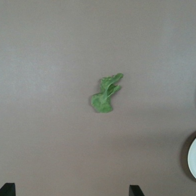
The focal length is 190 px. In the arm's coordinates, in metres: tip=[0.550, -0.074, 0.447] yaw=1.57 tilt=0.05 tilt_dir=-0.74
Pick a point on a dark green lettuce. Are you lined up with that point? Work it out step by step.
Dark green lettuce: at (106, 95)
Going straight down, the gripper lands at: (86, 123)
Offset right in the picture ≈ 0.061 m
Offset up in the picture ≈ 0.088 m
Picture right, in the arm's axes = (cos(yaw), sin(yaw)) = (cos(1.57), sin(1.57)) = (0.001, 1.000)
Picture up, in the arm's axes = (-sin(yaw), cos(yaw)) = (-1.000, 0.001)
Move = offset right × picture right + offset up × picture up = 0.061 × (0.001, 1.000) + 0.088 × (-1.000, 0.001) = (-0.088, 0.061) m
Goal = tip + move = (0.550, -0.074) + (-0.088, 0.061) = (0.462, -0.013) m
Distance to move = √((-0.088)² + 0.061²) = 0.107 m
Lined up (within 0.02 m)? 0.107 ≥ 0.02, so no
